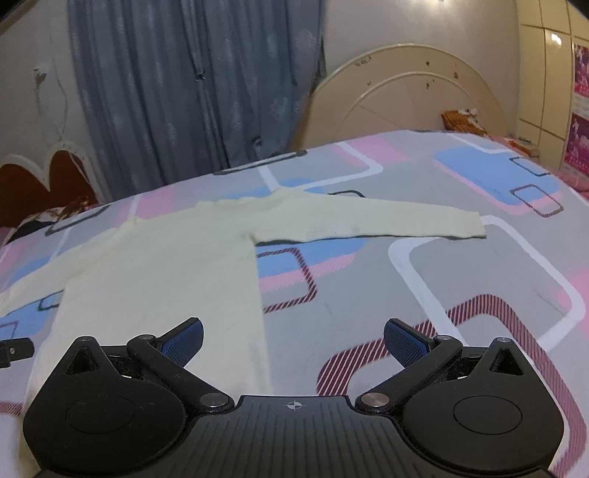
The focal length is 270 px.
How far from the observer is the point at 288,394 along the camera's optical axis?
227mm

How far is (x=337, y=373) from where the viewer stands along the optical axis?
0.239 m

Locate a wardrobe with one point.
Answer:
(552,73)

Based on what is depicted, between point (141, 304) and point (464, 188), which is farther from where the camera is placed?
point (464, 188)

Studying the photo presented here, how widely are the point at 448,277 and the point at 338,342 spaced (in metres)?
0.169

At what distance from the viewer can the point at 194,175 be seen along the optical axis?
4.680ft

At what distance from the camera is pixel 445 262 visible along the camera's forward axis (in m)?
0.330

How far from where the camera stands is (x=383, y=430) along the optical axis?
46 mm

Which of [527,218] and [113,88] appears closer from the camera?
[527,218]

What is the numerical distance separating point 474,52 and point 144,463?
235.7 cm

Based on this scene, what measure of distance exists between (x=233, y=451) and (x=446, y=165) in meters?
0.654

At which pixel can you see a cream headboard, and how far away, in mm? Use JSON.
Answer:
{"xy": [401, 107], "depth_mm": 1455}

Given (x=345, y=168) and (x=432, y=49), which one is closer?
(x=345, y=168)

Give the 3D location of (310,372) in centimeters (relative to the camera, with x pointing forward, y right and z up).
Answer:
(24.4, 1.4, -11.3)

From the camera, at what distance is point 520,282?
0.278m

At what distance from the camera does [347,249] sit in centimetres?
37.3

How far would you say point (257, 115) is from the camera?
1.266 metres

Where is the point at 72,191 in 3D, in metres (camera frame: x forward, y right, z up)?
(1.221, -1.356, 0.381)

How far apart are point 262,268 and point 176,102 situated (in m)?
1.274
